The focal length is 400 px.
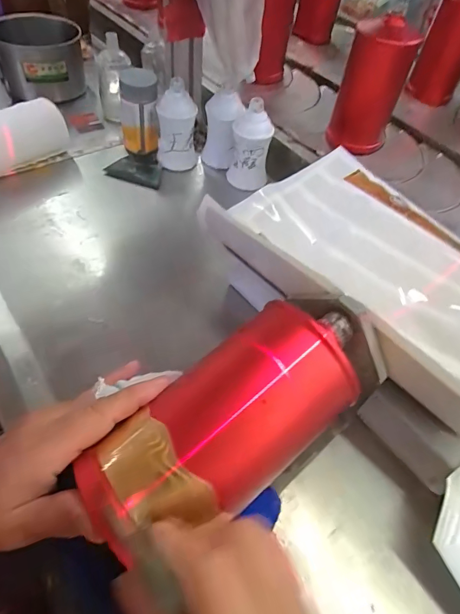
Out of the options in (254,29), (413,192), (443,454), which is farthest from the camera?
(413,192)

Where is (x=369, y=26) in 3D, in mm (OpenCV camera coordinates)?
(185, -373, 498)

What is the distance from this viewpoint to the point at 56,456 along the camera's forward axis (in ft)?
0.742

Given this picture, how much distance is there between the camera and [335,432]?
1.160ft

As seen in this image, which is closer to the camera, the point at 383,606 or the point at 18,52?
the point at 383,606

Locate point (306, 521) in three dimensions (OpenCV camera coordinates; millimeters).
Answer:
(59, 164, 316)

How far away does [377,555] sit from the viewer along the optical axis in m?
0.313

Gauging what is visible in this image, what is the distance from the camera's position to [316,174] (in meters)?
0.497

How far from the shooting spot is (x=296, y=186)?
474 mm

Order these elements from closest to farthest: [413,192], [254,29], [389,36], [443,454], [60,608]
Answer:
[60,608]
[443,454]
[254,29]
[389,36]
[413,192]

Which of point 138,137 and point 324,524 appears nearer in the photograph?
point 324,524

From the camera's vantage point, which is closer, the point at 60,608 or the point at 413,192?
the point at 60,608

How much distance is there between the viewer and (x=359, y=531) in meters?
0.320

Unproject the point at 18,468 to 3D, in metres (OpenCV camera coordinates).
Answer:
(-0.113, 0.085, 0.220)

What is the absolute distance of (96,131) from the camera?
62.1cm

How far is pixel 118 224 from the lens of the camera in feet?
1.906

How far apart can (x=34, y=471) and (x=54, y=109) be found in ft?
1.726

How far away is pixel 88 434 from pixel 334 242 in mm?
318

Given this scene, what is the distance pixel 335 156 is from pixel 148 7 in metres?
0.717

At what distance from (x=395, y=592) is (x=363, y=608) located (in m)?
0.028

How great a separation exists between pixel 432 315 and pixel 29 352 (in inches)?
16.56

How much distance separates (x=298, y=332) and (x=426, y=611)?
0.734ft

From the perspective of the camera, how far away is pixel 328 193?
18.73 inches
